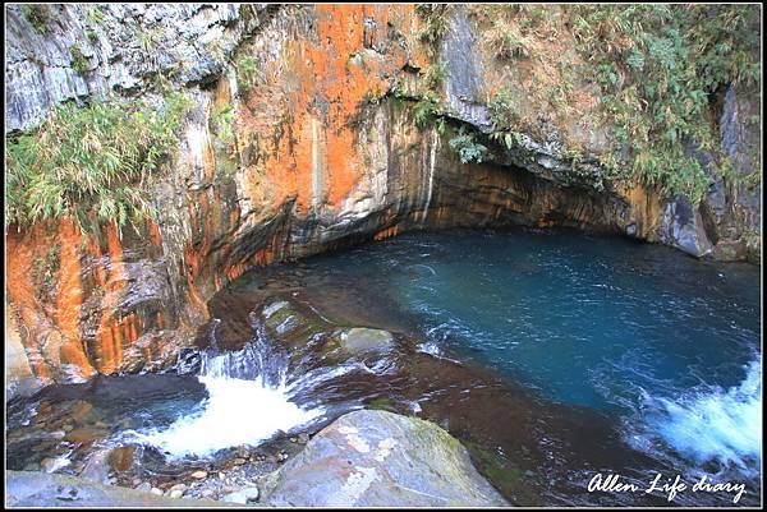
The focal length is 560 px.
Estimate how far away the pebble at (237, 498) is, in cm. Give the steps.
Edge pixels: (224, 496), (247, 499)
Actual size: about 18.8 cm
Size in the image = sqrt((247 - 224)^2 + (499 - 496)^2) = 23 px
Distance from the camera = focal length * actual size / size in the image = 560 * 18.8 / 23 = 457.7 cm
